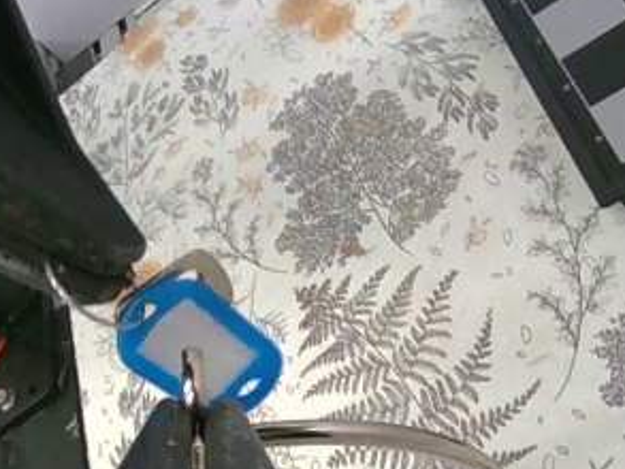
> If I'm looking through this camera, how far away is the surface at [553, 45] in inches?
17.5 in
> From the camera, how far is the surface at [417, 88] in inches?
20.2 in
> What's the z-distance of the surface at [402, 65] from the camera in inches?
20.8 in
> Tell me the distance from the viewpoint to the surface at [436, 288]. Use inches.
17.0 in
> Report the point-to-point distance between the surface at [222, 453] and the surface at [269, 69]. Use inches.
19.9 in
